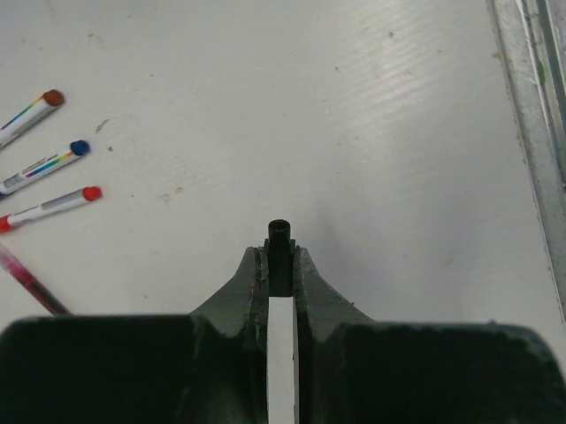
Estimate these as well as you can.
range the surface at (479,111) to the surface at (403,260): 3 inches
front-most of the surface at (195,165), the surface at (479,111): the surface at (479,111)
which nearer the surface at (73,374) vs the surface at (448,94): the surface at (73,374)
